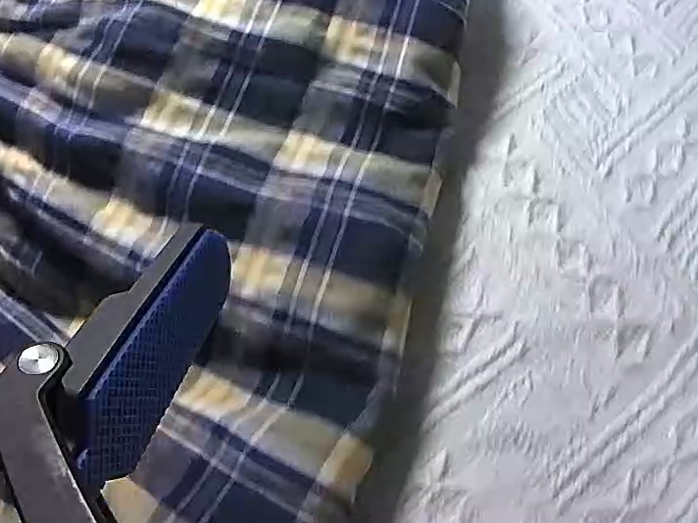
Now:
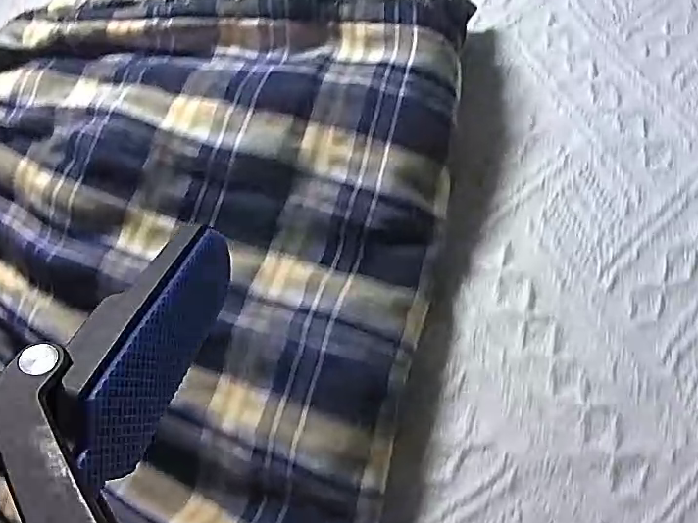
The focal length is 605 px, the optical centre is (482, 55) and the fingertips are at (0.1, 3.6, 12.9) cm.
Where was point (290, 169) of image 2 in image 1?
[314, 57]
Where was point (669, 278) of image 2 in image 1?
[659, 169]
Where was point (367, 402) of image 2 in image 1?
[387, 263]
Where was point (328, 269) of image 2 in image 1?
[349, 146]
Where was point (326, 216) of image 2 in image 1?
[348, 99]
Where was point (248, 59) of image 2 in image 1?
out of view
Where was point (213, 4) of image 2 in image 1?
out of view
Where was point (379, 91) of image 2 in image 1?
out of view
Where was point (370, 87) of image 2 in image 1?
out of view
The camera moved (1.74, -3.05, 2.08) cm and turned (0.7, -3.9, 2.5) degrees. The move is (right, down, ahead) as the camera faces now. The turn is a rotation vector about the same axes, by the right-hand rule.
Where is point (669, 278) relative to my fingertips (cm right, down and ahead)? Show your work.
In image 1: (659, 169)
Lens distortion: too large to triangulate
Depth by eye ≈ 16.9 cm
Right of the camera ≈ 5.7 cm
Down from the camera ≈ 6.8 cm
Offset = (right, down, depth) - fingertips = (5.7, 6.8, 16.9) - (0.1, 3.6, 12.9) = (5.6, 3.2, 4.0) cm
Between the fingers? no
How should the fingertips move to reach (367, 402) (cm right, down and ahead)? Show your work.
In image 1: (387, 263)
Lens distortion: too large to triangulate
Depth by eye ≈ 13.5 cm
Right of the camera ≈ -3.0 cm
Down from the camera ≈ 8.9 cm
Offset = (right, down, depth) - fingertips = (-3.0, 8.9, 13.5) - (0.1, 3.6, 12.9) = (-3.1, 5.3, 0.6) cm
Between the fingers? no
